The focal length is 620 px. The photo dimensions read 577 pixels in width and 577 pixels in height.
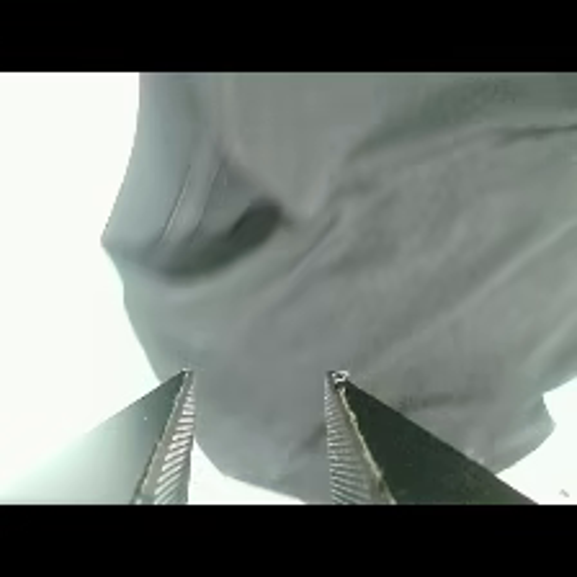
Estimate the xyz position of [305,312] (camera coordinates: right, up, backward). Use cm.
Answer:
(1.7, -0.7, -29.3)

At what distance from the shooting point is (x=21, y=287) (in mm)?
227

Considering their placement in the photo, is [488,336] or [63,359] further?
[488,336]

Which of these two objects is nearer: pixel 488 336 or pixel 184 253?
pixel 184 253

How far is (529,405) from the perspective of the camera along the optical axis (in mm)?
439

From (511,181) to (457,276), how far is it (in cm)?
5.5

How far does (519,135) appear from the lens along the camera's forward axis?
0.890ft

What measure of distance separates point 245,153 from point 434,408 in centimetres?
23.7

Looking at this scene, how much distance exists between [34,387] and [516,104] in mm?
234

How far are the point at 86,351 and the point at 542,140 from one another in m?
0.221

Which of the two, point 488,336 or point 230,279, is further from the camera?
point 488,336

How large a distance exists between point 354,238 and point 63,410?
0.494 ft

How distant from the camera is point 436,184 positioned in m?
0.272

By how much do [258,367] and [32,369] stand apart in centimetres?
10.5

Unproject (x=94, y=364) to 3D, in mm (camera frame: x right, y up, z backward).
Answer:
(-75, -28, -264)

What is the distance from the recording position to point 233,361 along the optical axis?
0.295 meters

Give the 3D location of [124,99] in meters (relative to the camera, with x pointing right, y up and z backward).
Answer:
(-0.046, 0.063, -0.196)

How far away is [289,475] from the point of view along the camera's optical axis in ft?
1.251

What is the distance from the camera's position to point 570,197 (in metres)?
0.312

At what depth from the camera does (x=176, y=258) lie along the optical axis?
9.64 inches

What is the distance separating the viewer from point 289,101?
0.218 metres
